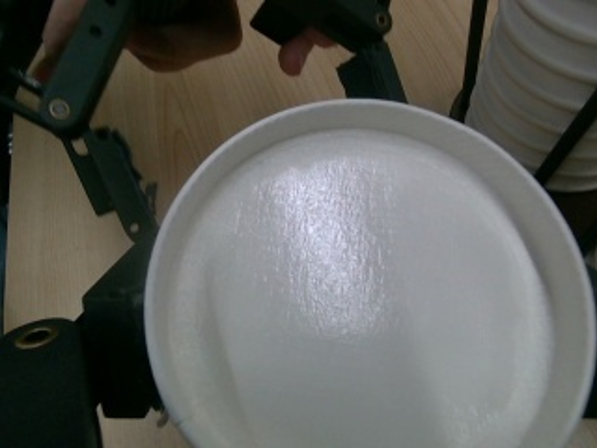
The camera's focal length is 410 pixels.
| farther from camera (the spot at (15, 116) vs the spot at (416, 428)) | The spot at (15, 116). |
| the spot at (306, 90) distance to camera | 27.7 cm. |
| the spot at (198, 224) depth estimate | 7.8 cm. |
